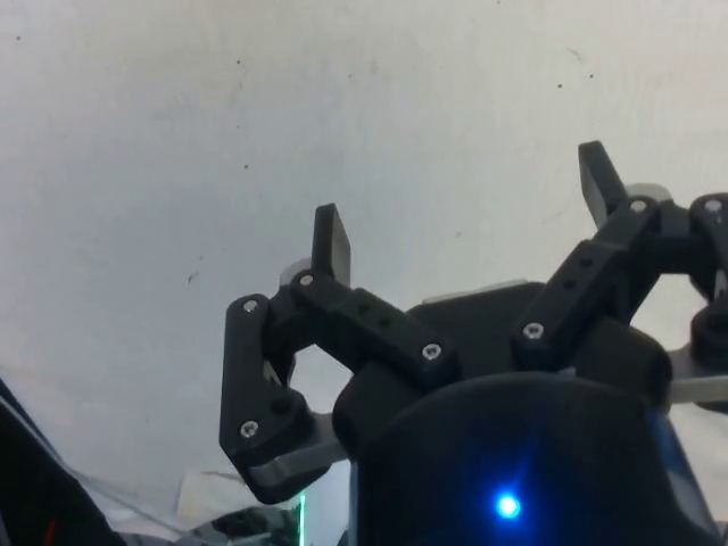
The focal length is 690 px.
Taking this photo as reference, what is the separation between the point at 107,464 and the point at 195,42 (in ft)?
1.753

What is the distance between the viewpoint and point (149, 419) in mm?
737

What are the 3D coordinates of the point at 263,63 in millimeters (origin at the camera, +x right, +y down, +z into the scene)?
(-68, -148, 462)

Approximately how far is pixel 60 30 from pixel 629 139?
1.293 ft

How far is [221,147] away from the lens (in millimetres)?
506

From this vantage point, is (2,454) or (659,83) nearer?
(659,83)

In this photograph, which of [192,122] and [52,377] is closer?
[192,122]

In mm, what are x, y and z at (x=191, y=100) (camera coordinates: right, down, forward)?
(-120, -128, 481)

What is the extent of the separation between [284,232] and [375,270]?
0.279 feet

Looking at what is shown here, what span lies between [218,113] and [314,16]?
9.8cm

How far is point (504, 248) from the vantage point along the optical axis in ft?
1.884

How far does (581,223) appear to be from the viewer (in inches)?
21.92

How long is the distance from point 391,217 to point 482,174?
0.079m

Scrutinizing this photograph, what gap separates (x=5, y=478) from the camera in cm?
83.1

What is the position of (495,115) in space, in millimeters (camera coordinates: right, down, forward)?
(91, -120, 489)

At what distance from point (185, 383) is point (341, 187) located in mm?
291

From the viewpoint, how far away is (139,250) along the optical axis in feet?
1.887

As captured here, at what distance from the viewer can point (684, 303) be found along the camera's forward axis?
619 millimetres

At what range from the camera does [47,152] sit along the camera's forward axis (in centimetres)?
51.0

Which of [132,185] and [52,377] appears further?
[52,377]

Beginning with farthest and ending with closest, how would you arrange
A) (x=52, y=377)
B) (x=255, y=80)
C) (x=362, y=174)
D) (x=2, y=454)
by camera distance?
1. (x=2, y=454)
2. (x=52, y=377)
3. (x=362, y=174)
4. (x=255, y=80)

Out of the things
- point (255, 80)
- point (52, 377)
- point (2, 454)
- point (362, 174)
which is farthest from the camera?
point (2, 454)

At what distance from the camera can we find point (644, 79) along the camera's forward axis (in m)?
0.471
